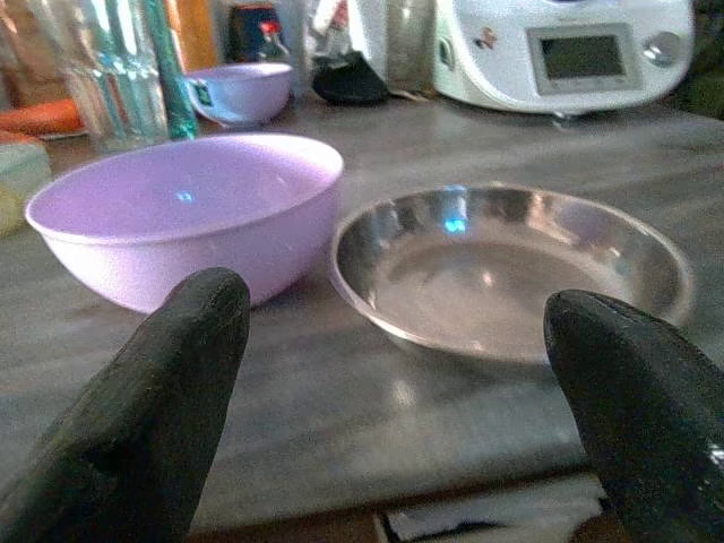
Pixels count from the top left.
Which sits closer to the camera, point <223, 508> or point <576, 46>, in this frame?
point <223, 508>
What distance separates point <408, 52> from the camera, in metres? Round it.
0.63 metres
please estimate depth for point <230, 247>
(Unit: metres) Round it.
0.17 metres
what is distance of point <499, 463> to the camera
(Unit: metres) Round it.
0.16 metres
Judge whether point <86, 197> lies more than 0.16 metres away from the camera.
yes
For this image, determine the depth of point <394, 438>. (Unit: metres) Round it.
0.16 metres
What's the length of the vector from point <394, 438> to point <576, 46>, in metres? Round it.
0.49 metres
